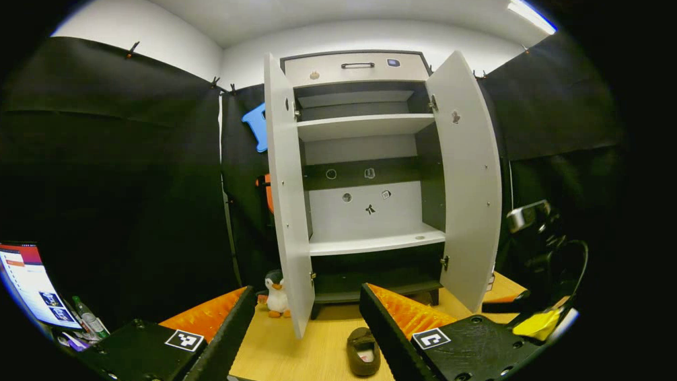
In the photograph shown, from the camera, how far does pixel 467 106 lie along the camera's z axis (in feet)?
1.333

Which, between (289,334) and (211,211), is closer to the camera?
(289,334)

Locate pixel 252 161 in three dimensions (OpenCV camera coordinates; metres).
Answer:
(-0.479, -0.190, 1.131)

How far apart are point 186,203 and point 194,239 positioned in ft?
0.664

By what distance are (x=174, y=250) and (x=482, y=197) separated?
1.101m

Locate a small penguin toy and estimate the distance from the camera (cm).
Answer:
[276,294], 65.7 cm

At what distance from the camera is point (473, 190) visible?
446 millimetres

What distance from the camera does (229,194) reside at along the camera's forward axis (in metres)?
1.109

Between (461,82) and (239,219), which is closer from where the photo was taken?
(461,82)

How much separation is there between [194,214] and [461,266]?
108.8cm

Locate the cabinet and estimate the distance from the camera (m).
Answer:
(368,171), 0.867 m

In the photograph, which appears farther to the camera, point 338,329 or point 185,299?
point 185,299

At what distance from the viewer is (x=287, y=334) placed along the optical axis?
20.73 inches

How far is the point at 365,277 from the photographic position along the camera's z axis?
0.726m

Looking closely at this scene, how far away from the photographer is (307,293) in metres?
0.510

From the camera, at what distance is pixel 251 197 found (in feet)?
3.703

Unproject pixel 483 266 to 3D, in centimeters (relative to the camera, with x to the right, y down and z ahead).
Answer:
(33.9, 19.0, 38.4)

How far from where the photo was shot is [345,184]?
86.7cm

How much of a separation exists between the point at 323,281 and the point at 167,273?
66.4cm
